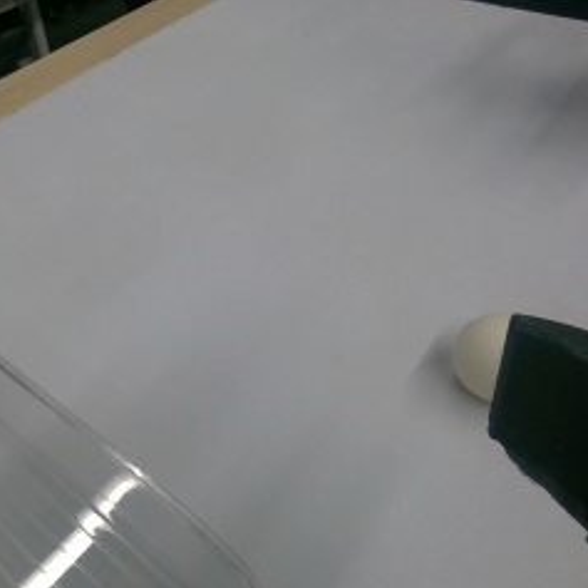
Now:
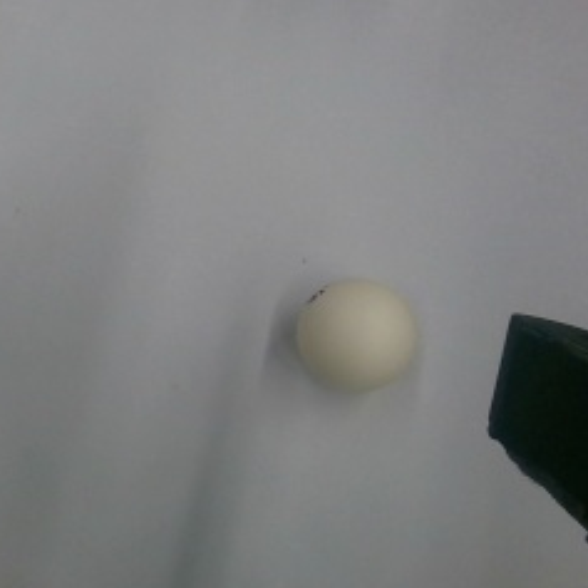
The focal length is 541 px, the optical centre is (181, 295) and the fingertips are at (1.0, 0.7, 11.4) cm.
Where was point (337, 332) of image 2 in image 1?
[484, 349]
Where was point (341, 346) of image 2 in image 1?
[487, 360]
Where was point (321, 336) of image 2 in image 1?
[471, 356]
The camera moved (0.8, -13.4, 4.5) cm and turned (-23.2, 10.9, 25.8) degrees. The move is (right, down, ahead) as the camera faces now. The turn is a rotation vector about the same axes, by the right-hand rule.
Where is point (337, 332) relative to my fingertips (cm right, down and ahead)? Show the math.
Same point in image 1: (484, 349)
Lens distortion: small
With the camera's turn undone = (484, 349) rotated by (23.2, -10.9, -25.8) degrees = (327, 17)
Disparity in y = 17 - 332 = -315 px
Pixels from centre = 17 - 295 = -278 px
Depth = (focal length × move down - pixels from centre × move ahead) / disparity = (541 × (-13.4) - (-278) × 4.5) / (-315) = (-7249.4 - (-1251)) / (-315) = -5998.4 / (-315) = 19.0 cm
Right of the camera = (x - centre x) × depth / focal length = (337 - 181) × 19.0 / 541 = 5.5 cm
Down from the camera = (y - centre y) × depth / focal length = (332 - 295) × 19.0 / 541 = 1.3 cm
From the fingertips = (right, down, depth) - fingertips = (5.5, 1.3, 19.0) - (1.0, 0.7, 11.4) = (4.5, 0.6, 7.6) cm
If I closed now, would that point be between the fingertips? no
